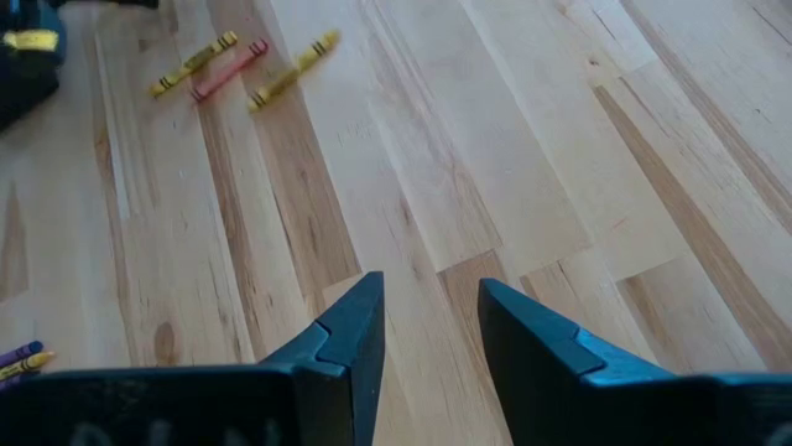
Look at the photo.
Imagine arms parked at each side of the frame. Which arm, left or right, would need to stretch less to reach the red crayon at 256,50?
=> left
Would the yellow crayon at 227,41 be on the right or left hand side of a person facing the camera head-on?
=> right
